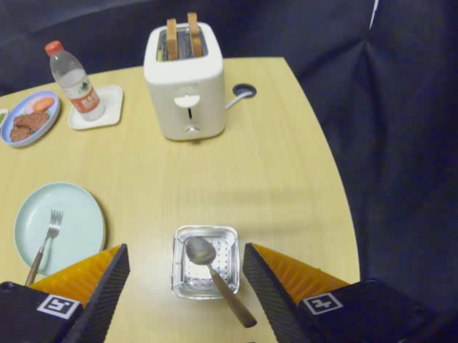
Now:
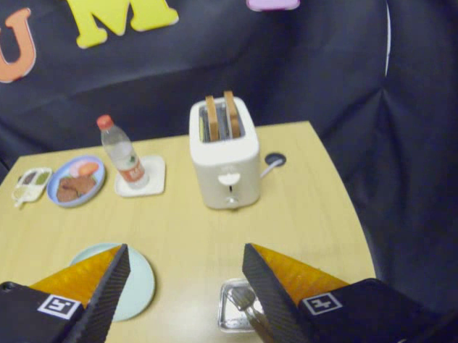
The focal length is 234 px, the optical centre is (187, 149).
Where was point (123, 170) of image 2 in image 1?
[75, 99]
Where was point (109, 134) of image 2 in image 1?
[58, 61]
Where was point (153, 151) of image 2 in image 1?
[112, 81]
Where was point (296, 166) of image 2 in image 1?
[267, 99]
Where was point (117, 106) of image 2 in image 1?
[75, 38]
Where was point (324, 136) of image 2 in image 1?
[300, 76]
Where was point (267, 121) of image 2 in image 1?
[238, 54]
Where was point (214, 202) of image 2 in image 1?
[172, 132]
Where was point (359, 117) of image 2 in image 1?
[337, 64]
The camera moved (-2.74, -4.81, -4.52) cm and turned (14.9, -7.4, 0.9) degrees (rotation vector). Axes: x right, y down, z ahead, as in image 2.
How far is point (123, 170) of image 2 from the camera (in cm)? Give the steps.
Match in image 1: (75, 99)
Lens distortion: too large to triangulate
Estimated depth ≈ 53.6 cm
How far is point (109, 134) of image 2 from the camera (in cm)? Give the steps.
Match in image 1: (58, 61)
Lens distortion: too large to triangulate
Estimated depth ≈ 47.1 cm
